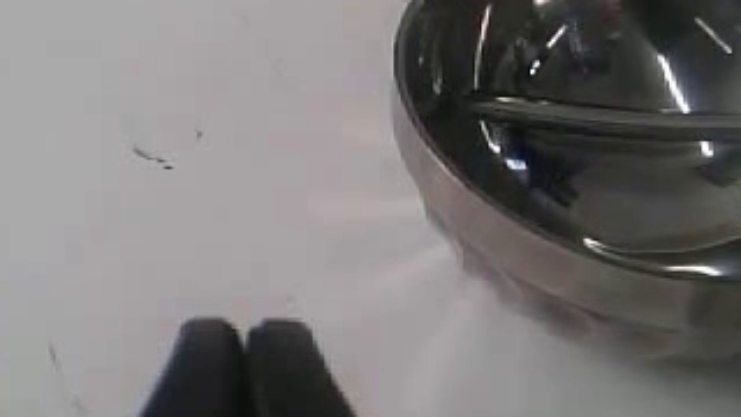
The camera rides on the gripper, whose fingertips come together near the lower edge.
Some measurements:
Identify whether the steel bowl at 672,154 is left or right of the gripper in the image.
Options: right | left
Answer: right
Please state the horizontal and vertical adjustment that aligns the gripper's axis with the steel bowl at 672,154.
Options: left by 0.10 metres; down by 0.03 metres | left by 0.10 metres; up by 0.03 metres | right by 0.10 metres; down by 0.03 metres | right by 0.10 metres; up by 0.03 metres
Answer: right by 0.10 metres; down by 0.03 metres
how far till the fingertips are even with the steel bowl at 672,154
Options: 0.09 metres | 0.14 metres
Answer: 0.14 metres
